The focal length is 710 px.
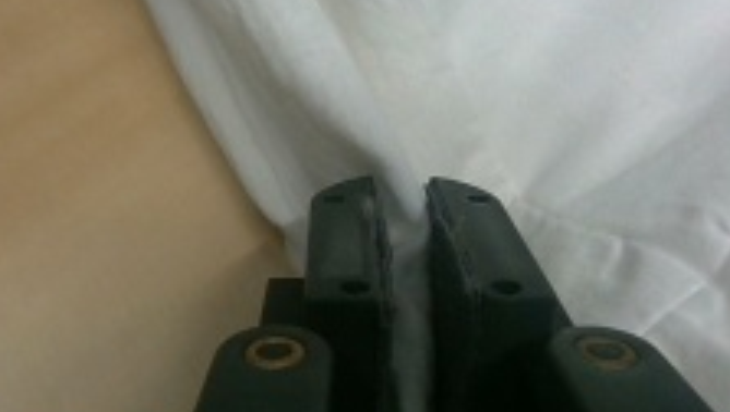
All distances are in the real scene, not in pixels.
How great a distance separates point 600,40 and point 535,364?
0.322ft

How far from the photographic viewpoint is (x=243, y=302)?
0.12 m

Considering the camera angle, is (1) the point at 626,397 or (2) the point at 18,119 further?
(2) the point at 18,119

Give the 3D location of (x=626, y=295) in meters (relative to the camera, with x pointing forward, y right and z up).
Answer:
(0.123, 0.044, -0.015)

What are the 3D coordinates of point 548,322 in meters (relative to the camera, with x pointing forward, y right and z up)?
(0.077, 0.019, -0.012)

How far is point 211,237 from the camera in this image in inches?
4.72

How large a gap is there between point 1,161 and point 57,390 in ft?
0.14

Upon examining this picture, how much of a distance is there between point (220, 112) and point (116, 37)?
0.107 ft

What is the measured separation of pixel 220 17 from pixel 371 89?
0.093 feet

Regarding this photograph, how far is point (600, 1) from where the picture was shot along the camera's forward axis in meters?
0.16

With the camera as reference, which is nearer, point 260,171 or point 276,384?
point 276,384

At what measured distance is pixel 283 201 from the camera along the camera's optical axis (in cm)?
11.9

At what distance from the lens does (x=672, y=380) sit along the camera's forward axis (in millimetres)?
68

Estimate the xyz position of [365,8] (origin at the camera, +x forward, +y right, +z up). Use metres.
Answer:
(0.128, 0.000, 0.035)

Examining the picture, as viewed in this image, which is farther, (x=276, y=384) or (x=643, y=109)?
(x=643, y=109)

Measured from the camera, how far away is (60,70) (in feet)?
0.45

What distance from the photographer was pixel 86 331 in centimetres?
12.1

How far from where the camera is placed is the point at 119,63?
13.4 centimetres

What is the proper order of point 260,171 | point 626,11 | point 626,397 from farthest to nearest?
point 626,11 → point 260,171 → point 626,397

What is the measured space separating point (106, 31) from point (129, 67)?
0.01 metres

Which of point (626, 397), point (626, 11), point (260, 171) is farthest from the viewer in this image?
point (626, 11)

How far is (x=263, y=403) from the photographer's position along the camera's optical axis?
6.4cm

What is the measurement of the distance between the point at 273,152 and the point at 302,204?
10mm
